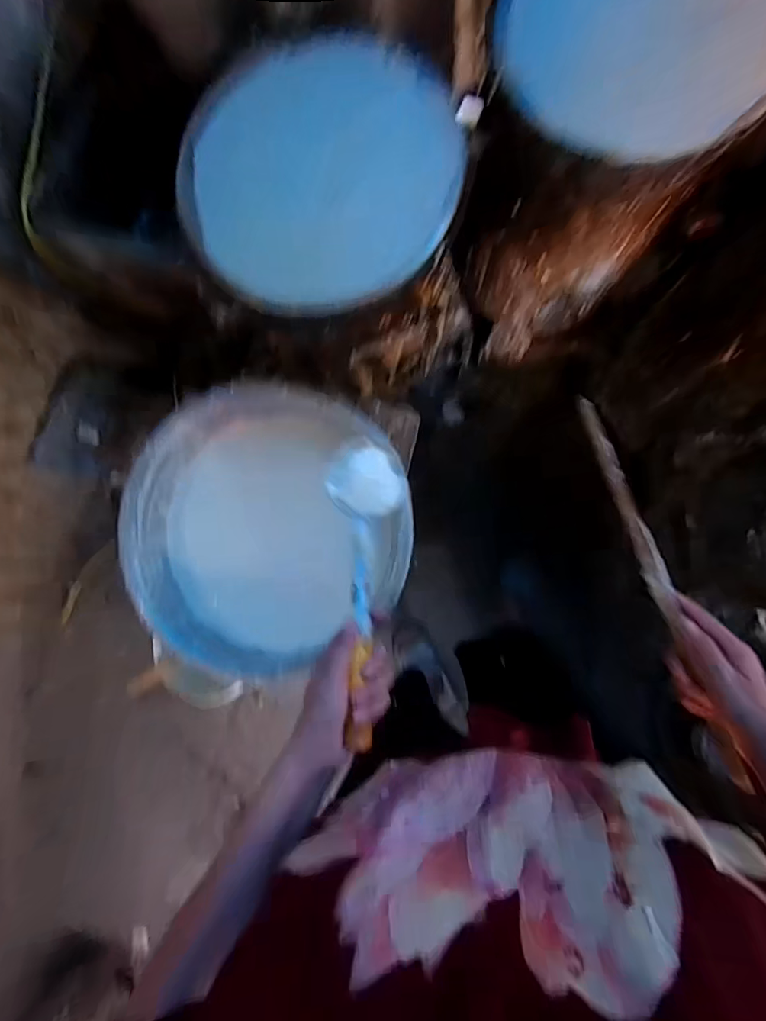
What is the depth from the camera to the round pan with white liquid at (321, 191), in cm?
62.2
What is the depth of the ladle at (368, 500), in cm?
51.7
